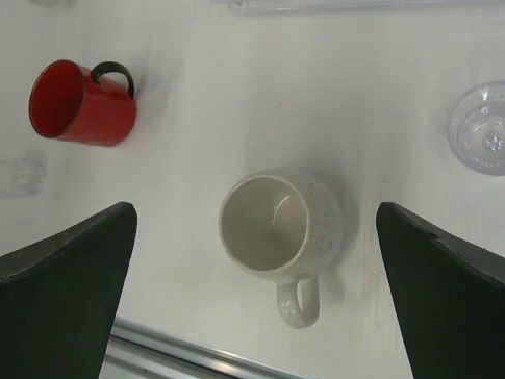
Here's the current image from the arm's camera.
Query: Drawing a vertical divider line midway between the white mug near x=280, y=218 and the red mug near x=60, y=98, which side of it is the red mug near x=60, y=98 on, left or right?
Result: left
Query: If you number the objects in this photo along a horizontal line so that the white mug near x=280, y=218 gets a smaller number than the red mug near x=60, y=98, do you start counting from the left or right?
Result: right
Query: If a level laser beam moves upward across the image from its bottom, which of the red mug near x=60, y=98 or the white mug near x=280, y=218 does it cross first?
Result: the white mug
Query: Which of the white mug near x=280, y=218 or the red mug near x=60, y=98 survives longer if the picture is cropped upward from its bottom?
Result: the red mug
